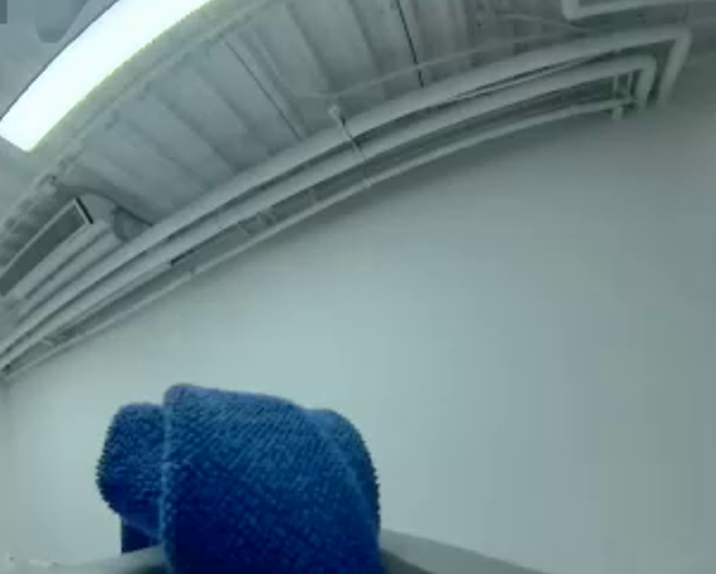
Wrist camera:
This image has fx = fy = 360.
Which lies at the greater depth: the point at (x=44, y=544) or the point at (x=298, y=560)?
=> The point at (x=44, y=544)
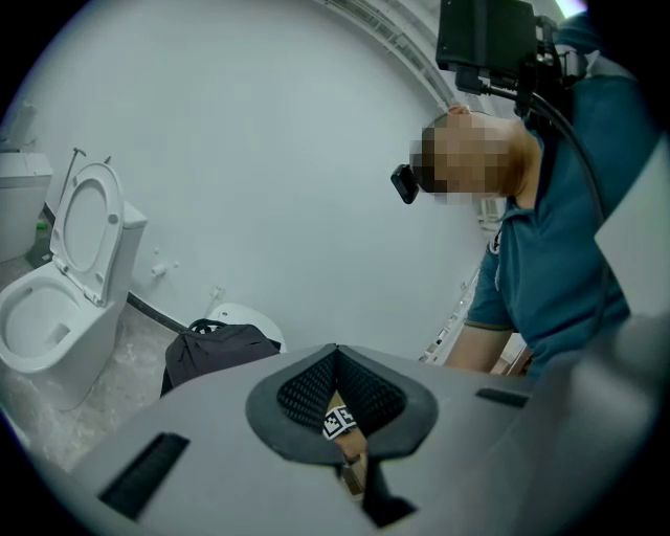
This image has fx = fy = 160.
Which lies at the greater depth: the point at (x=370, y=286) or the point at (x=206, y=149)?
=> The point at (x=370, y=286)
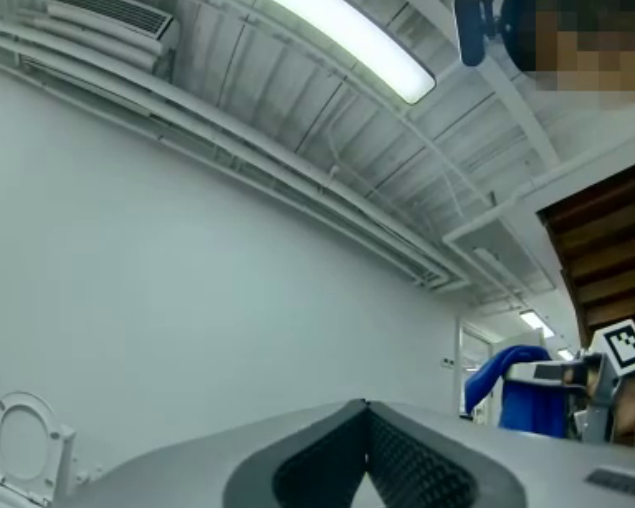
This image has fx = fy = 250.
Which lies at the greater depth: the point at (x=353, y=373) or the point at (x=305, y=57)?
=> The point at (x=353, y=373)
